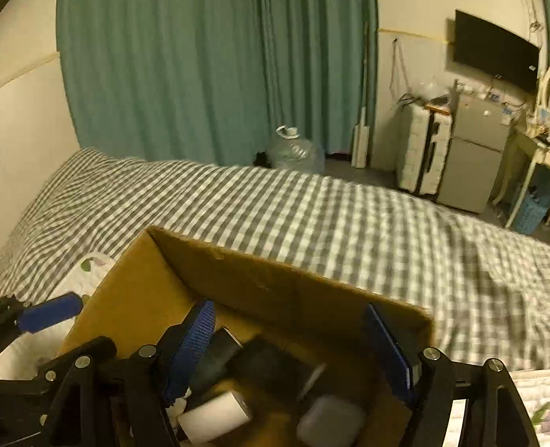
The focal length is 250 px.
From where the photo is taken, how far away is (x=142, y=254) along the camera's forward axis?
17.9 centimetres

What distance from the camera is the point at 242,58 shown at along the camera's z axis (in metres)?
1.480

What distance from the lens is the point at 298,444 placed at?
0.134m

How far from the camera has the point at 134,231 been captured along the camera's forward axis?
327mm

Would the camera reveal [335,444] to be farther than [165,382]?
Yes

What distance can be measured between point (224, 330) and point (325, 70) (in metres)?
1.980

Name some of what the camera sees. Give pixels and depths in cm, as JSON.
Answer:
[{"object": "dark tube", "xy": [220, 352], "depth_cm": 18.3}, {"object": "gray rounded case", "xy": [332, 423], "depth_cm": 13.3}, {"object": "white roll", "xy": [215, 417], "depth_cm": 12.6}, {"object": "open box", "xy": [274, 285], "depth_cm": 15.0}, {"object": "checked bedspread", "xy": [330, 225], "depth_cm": 28.8}]

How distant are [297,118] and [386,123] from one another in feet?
2.477

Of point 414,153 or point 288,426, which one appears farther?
point 414,153

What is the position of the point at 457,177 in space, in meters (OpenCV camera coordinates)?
(1.170, -0.322, 1.243)

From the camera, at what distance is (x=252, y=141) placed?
1.895 m

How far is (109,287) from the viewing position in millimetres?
153

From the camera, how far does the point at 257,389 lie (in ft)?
0.567

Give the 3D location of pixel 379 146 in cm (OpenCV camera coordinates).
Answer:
(83.5, -63.4, 178.6)

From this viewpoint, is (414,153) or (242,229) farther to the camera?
(414,153)

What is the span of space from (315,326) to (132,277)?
0.152 m

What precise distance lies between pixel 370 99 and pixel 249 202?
1746 millimetres

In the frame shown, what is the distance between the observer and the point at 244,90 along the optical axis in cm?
162.3
